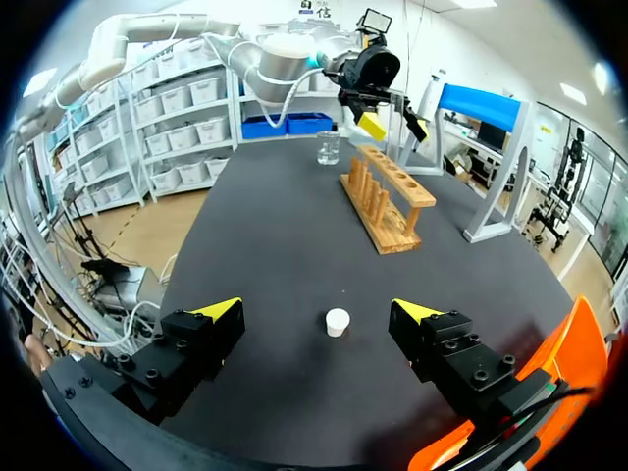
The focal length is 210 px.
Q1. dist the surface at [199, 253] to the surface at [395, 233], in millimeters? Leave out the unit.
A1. 295

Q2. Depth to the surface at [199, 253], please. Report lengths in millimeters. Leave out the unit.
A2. 273

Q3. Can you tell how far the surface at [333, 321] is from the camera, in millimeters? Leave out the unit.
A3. 173

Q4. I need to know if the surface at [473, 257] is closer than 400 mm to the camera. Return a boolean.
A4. True

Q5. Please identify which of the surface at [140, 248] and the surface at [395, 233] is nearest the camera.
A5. surface at [395, 233]

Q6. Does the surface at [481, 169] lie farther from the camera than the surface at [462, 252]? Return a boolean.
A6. True

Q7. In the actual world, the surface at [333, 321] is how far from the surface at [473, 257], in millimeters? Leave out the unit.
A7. 257

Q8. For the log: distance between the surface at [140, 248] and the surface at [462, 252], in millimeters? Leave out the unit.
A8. 2066

